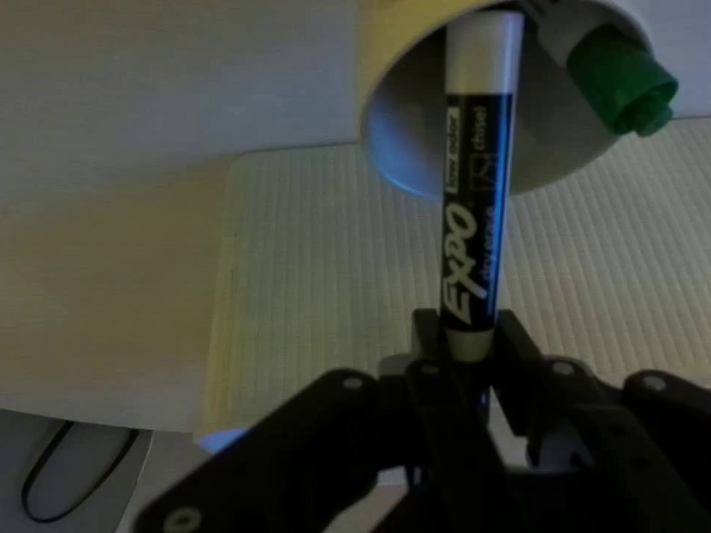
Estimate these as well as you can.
From this vantage point, how far off is pixel (502, 38) in m?
Answer:
Close to 0.122 m.
I'd like to know the distance between pixel (502, 38) and pixel (616, 29). I need it in m.
Answer:
Straight line: 0.044 m.
So how far away from us is pixel (616, 29) in this picture in m?
Answer:
Roughly 0.143 m from the viewpoint.
Measure the straight-line distance from pixel (40, 470) to pixel (329, 347). I need it in m.
Answer:
I get 1.057 m.
Tell me the distance from the viewpoint to pixel (40, 470). I need it in m.
Answer:
Approximately 1.039 m.
Which is nearer to the camera, would you say: pixel (62, 127) or pixel (329, 347)?
Answer:
Looks like pixel (329, 347).
how far is it pixel (196, 494) to pixel (62, 127)
I need it in m.
Answer:
That's roughly 0.262 m.
